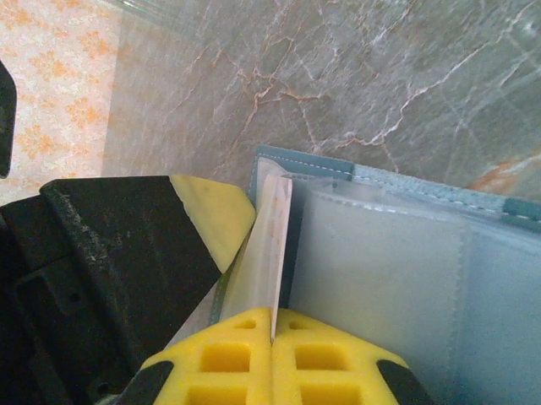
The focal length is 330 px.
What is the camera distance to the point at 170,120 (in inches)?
10.24

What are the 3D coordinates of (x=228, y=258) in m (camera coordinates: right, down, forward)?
(-0.014, 0.019, 0.105)

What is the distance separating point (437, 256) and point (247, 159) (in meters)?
0.099

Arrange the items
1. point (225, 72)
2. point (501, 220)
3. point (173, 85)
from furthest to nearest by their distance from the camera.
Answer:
point (173, 85), point (225, 72), point (501, 220)

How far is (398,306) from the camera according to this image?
0.077 meters

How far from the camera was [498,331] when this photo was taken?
0.201 feet

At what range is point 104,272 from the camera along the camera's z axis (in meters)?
0.088

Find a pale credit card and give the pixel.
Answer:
(275,245)

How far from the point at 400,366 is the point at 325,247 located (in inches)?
1.61

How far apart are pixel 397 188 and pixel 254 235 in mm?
62

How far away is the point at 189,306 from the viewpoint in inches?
3.75

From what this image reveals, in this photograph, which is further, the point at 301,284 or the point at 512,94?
the point at 301,284

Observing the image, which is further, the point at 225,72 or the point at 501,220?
the point at 225,72

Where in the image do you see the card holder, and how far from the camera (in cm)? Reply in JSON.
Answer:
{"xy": [304, 162], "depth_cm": 11.8}

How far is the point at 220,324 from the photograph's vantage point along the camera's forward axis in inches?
3.16

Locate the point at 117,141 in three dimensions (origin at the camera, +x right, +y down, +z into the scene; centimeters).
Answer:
(-21.0, -7.8, 44.1)

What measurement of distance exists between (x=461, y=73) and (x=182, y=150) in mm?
183

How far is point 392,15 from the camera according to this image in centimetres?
9.7

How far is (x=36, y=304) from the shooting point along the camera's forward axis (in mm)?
86
